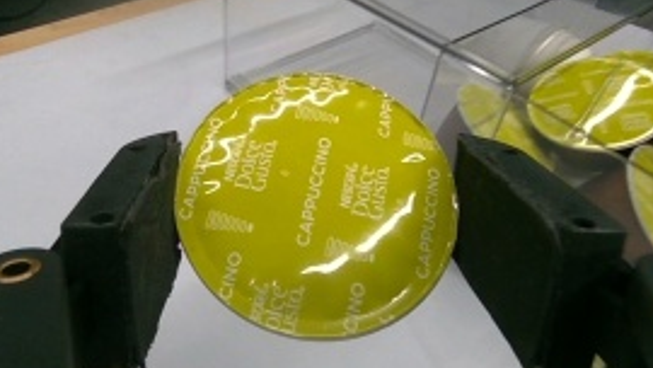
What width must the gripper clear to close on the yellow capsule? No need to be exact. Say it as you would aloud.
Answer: Five centimetres.
